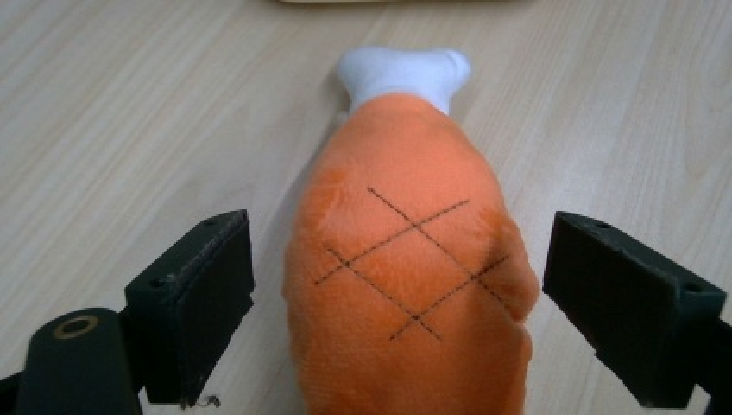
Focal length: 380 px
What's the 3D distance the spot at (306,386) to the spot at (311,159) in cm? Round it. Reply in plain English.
It comes to 9 centimetres.
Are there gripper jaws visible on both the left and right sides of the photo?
Yes, on both sides.
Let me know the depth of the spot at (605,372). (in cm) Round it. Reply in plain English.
It's 14 centimetres away.
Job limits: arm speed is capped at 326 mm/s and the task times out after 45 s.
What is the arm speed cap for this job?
326 mm/s
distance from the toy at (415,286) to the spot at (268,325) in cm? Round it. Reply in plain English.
Roughly 7 centimetres.
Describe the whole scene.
An orange plush toy shaped like a drumstick, with a pale bone-like end and dark crisscross stitching, lies on a light wood-grain surface. Black gripper jaws reach in from the left and right sides. Part of a pale yellowish object shows at the top edge.
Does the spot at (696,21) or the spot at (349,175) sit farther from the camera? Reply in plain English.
That's the spot at (696,21).
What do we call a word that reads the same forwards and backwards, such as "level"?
A word that reads the same in both directions is called a palindrome.
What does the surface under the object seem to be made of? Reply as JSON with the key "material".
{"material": "wood or wood-look laminate"}
